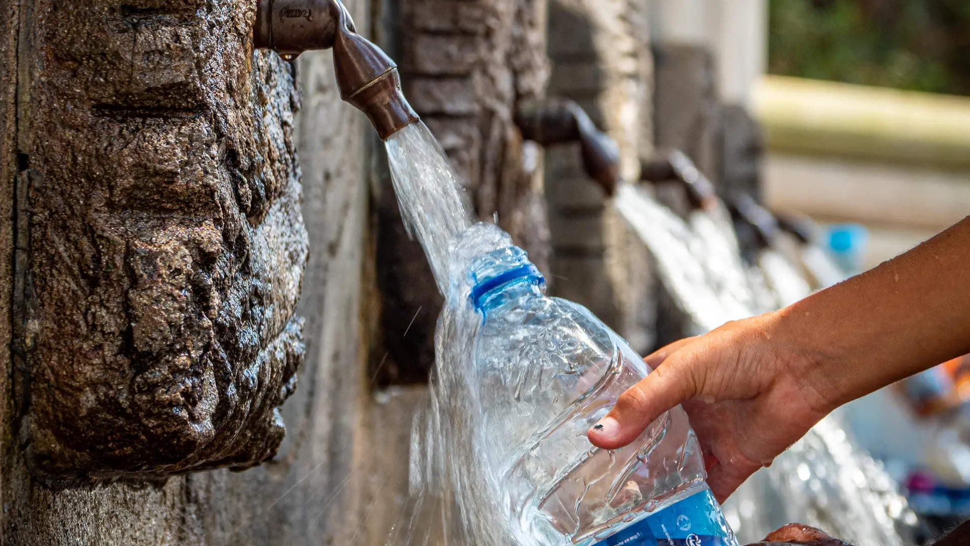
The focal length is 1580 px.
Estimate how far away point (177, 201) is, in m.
0.69
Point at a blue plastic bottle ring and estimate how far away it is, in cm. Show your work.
Position in the image: (503, 281)
Opposite edges: (471, 294), (537, 269)
Size in pixels = √((537 − 471)² + (294 − 269)²) = 71 px
True size ≈ 3.5 cm
Depth = focal length × true size / size in pixels = 1580 × 3.5 / 71 = 77.9 cm
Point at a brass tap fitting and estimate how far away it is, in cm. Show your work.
Position in the image: (571, 129)
Opposite edges: (524, 101), (619, 171)
Size in pixels = √((619 − 524)² + (171 − 101)²) = 118 px
True size ≈ 9.2 cm
Depth = focal length × true size / size in pixels = 1580 × 9.2 / 118 = 123.2 cm
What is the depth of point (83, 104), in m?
0.69
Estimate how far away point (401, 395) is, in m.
1.16
